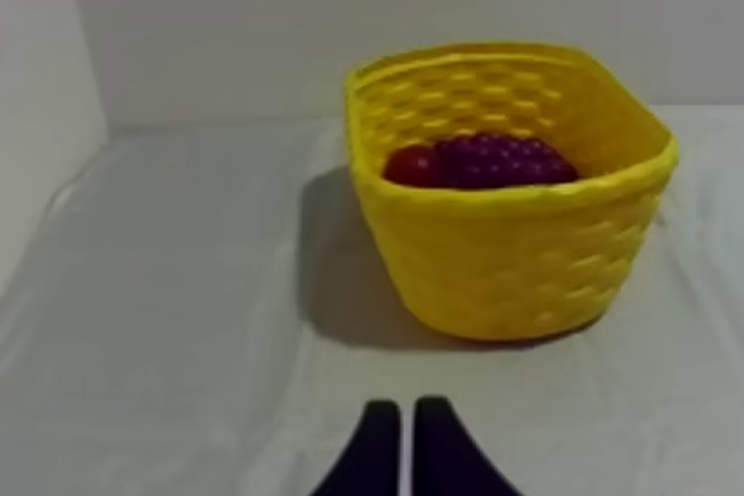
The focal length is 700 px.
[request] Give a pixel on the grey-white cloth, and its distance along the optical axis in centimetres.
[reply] (x=143, y=366), 44 cm
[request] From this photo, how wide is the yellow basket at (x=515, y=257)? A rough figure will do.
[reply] 17 cm.
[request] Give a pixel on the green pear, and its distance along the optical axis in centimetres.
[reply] I don't see any green pear in this image.
